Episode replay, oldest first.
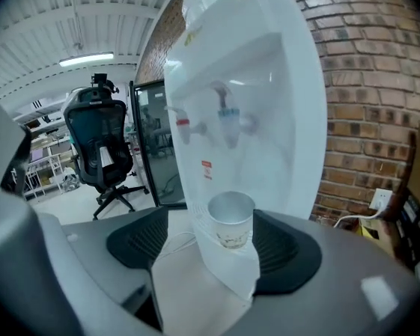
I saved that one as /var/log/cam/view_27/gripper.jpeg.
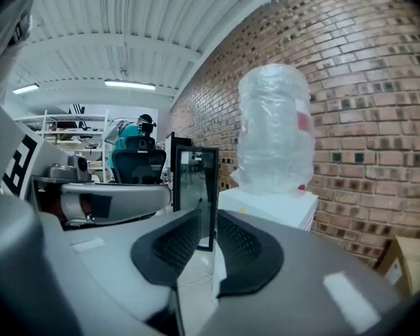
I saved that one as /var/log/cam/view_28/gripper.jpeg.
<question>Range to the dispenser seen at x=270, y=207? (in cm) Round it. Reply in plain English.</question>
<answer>Around 27 cm.</answer>
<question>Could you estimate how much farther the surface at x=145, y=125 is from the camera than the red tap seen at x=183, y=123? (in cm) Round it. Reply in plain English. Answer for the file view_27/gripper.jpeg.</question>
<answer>53 cm farther.</answer>
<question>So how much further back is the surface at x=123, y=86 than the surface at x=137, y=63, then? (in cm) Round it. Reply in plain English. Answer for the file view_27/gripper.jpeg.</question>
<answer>About 47 cm further away.</answer>
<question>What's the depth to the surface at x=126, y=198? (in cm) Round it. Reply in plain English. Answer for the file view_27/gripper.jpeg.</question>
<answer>Looks like 119 cm.</answer>
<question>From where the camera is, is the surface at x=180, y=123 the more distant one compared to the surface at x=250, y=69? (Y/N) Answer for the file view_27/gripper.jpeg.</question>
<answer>Y.</answer>
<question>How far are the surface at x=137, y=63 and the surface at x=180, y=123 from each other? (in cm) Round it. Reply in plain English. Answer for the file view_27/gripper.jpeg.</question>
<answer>Just about 335 cm.</answer>
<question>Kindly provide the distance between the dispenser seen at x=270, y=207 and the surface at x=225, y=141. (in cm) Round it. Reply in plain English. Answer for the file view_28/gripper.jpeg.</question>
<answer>It's about 81 cm.</answer>
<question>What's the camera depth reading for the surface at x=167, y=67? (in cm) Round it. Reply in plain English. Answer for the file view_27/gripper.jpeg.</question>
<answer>It's roughly 19 cm from the lens.</answer>
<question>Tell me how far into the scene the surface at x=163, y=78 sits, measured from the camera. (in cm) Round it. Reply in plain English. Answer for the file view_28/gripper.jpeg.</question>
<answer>Its depth is about 214 cm.</answer>
